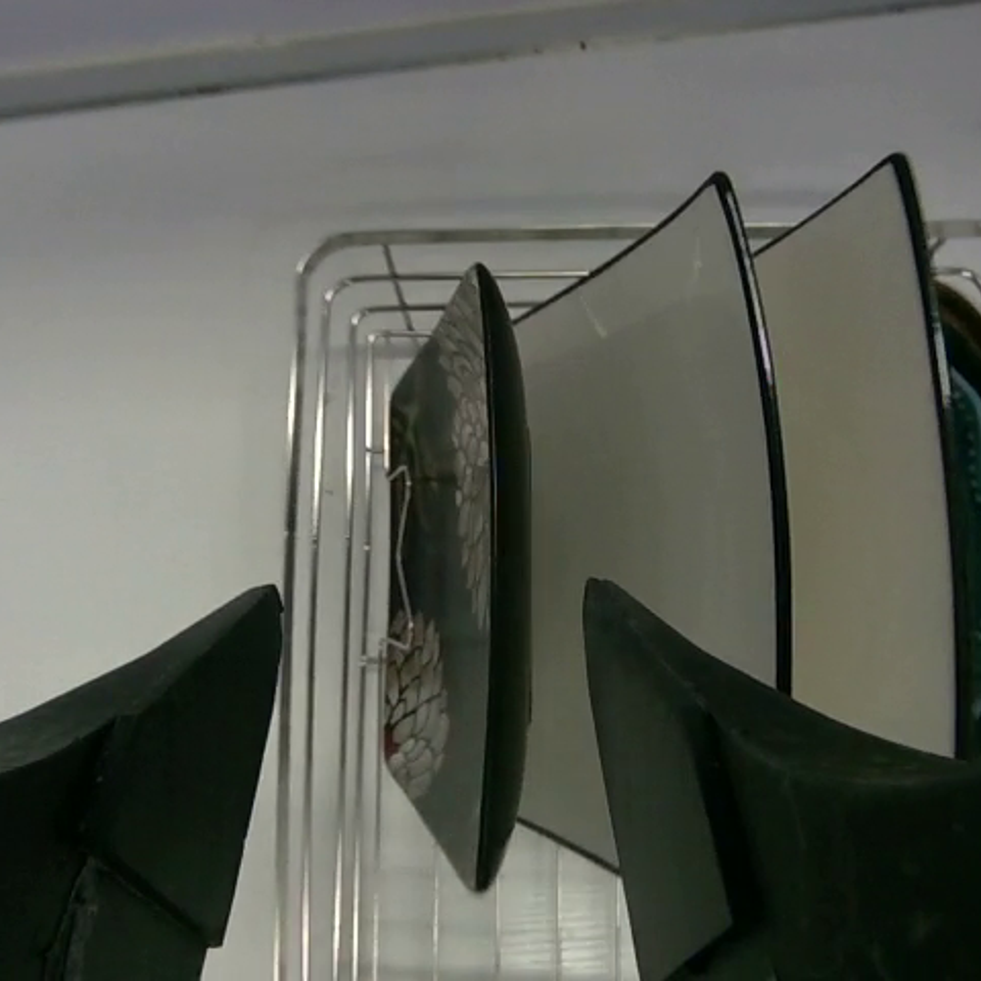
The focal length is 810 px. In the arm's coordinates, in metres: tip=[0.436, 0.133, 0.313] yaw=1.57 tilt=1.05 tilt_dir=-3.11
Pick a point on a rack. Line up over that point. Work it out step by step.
Rack: at (370, 904)
Going straight down, the gripper lands at: (466, 614)
Error right in the image ≈ -0.065 m
Error up in the image ≈ -0.141 m
Image right, in the arm's axes = (cos(yaw), sin(yaw)) = (cos(1.57), sin(1.57)) = (0.001, 1.000)
Image up, in the arm's axes = (-sin(yaw), cos(yaw)) = (-1.000, 0.001)
Move = error right · image right + error up · image up = -0.065 · (0.001, 1.000) + (-0.141) · (-1.000, 0.001) = (0.141, -0.065) m
Target = tip + move = (0.436, 0.133) + (0.141, -0.065) = (0.577, 0.068) m
Distance to move = √(0.141² + (-0.065)²) = 0.155 m
Lined up before the move (within 0.02 m)? 0.155 ≥ 0.02, so no
